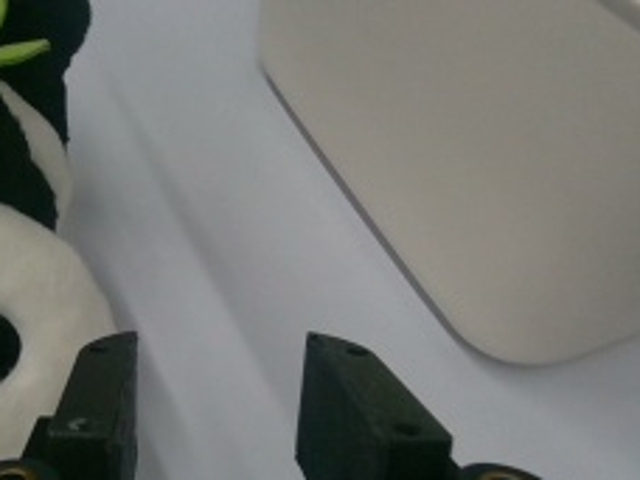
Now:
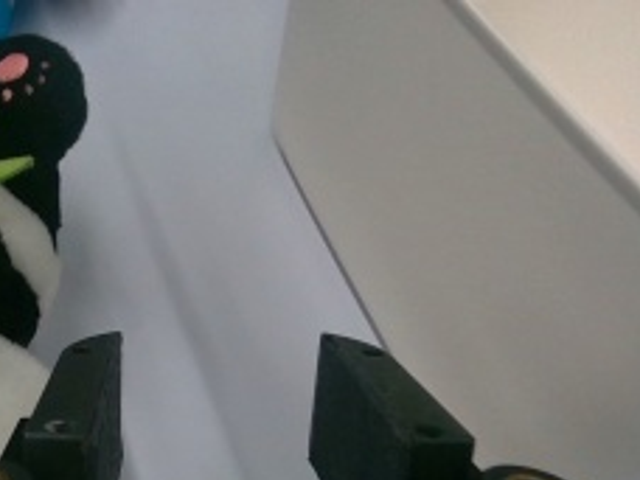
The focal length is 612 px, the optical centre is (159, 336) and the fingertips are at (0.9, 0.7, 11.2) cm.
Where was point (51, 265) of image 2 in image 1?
[64, 168]
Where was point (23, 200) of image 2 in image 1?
[34, 106]
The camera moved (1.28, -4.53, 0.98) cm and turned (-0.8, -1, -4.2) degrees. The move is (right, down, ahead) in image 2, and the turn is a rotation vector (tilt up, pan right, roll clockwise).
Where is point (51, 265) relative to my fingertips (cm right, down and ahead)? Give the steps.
Match in image 1: (64, 168)
Lens distortion: small
Corrected for the turn = (64, 168) rotated by (0.8, 1, 4.2) degrees = (87, 153)
Parallax in y = 153 - 265 = -112 px
Pixels from centre = 153 - 336 = -183 px
Depth = (focal length * move down - pixels from centre * move ahead) / parallax = (612 * (-4.53) - (-183) * 0.98) / (-112) = (-2772.36 - (-179.34)) / (-112) = -2593.02 / (-112) = 23.2 cm
Right of the camera = (x - centre x) * depth / focal length = (51 - 159) * 23.2 / 612 = -4.1 cm
Down from the camera = (y - centre y) * depth / focal length = (265 - 336) * 23.2 / 612 = -2.7 cm
Offset = (right, down, depth) - fingertips = (-4.1, -2.7, 23.2) - (0.9, 0.7, 11.2) = (-5.0, -3.4, 12.0) cm
Would closing now pinch that exact spot? no
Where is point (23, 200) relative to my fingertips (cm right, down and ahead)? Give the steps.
Match in image 1: (34, 106)
Lens distortion: small
Corrected for the turn = (34, 106) rotated by (0.8, 1, 4.2) degrees = (62, 89)
Parallax in y = 89 - 200 = -111 px
Pixels from centre = 89 - 336 = -247 px
Depth = (focal length * move down - pixels from centre * move ahead) / parallax = (612 * (-4.53) - (-247) * 0.98) / (-111) = (-2772.36 - (-242.06)) / (-111) = -2530.3 / (-111) = 22.8 cm
Right of the camera = (x - centre x) * depth / focal length = (23 - 159) * 22.8 / 612 = -5.1 cm
Down from the camera = (y - centre y) * depth / focal length = (200 - 336) * 22.8 / 612 = -5.1 cm
Offset = (right, down, depth) - fingertips = (-5.1, -5.1, 22.8) - (0.9, 0.7, 11.2) = (-6.0, -5.8, 11.6) cm
Would closing now pinch that exact spot? no
